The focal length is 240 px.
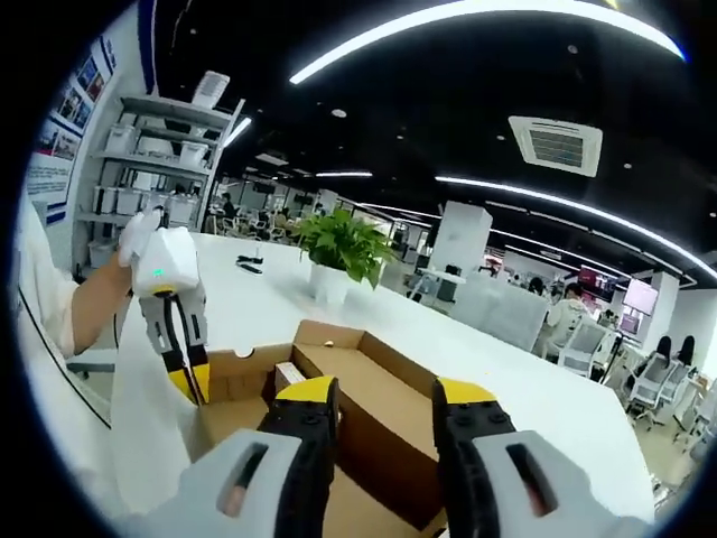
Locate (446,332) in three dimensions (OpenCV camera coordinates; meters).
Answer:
(0.260, 0.223, 0.845)

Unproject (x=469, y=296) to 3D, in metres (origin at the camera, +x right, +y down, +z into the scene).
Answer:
(0.468, 0.118, 1.128)

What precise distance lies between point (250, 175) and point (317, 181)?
1722mm

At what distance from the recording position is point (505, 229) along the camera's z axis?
14.921ft

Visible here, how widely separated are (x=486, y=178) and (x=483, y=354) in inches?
137.39

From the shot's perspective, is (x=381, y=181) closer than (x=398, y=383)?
No

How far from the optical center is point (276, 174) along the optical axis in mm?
4751

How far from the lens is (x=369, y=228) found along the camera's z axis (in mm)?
792

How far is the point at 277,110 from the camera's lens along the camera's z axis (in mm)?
2859

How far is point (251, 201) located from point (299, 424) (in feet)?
19.245

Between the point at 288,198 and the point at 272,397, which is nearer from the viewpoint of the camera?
the point at 272,397

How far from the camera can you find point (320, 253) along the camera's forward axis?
758 mm

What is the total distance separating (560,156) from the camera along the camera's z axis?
1666 millimetres

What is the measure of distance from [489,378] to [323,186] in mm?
5101

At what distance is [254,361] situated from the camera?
267mm

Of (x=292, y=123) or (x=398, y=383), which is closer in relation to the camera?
(x=398, y=383)

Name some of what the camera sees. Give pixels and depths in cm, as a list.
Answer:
- table [493, 369]: 60.7 cm
- box [371, 404]: 24.2 cm

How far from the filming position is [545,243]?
4.015 meters
